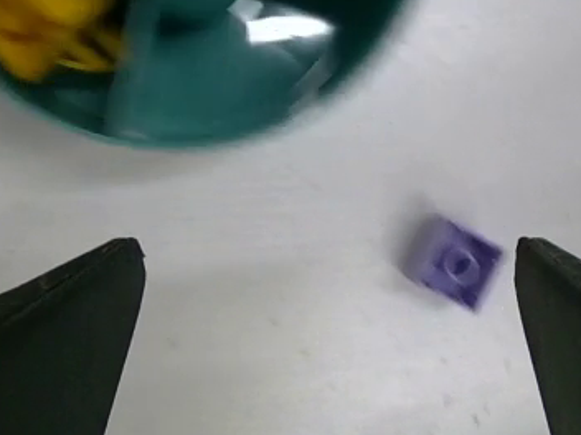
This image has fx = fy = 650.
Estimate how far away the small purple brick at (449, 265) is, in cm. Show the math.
Physical size ≈ 2.9 cm
Opposite edges: (437, 292), (467, 231)
Size in pixels = √((467 - 437)² + (292 - 231)²) = 68 px
Depth = focal length · physical size / size in pixels = 650 · 2.9 / 68 = 27.7 cm
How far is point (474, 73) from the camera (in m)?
0.295
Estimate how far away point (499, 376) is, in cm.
31.1
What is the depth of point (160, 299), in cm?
27.0
